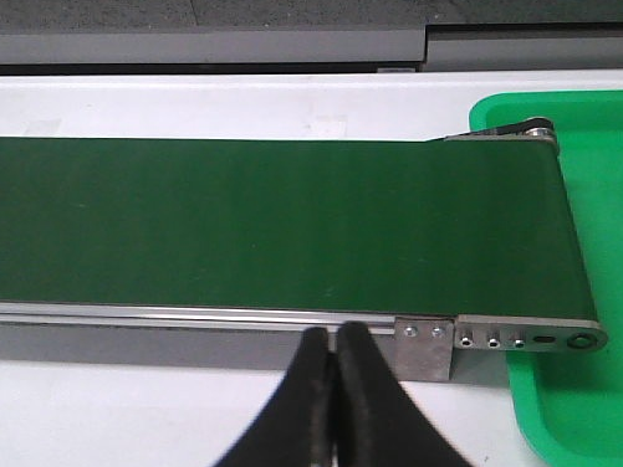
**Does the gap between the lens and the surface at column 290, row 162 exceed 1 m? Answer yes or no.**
no

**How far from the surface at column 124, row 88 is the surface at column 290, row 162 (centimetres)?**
It comes to 27.5 cm.

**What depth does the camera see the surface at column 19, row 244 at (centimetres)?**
The camera is 39.7 cm from the surface at column 19, row 244.

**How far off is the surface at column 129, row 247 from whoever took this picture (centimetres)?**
38.8 cm from the camera.

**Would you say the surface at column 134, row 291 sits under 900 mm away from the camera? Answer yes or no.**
yes

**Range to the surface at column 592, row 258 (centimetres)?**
42.9 cm or so.

